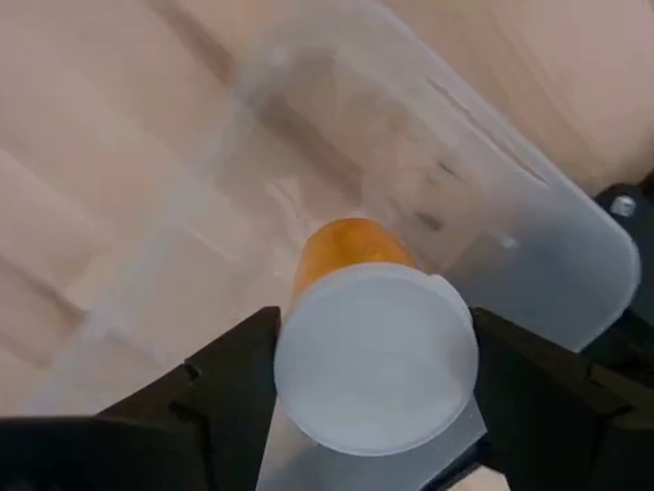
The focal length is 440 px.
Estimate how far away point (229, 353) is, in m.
0.078
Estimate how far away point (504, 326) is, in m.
0.093
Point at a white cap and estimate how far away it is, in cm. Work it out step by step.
Position in the image: (376, 352)
Endpoints: (275, 359), (477, 359)
Apparent size = 477 − 275 = 202 px
Real size ≈ 4.2 cm
Depth = focal length × real size ÷ apparent size = 440 × 4.2 ÷ 202 = 9.1 cm
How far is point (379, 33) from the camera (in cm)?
17.6
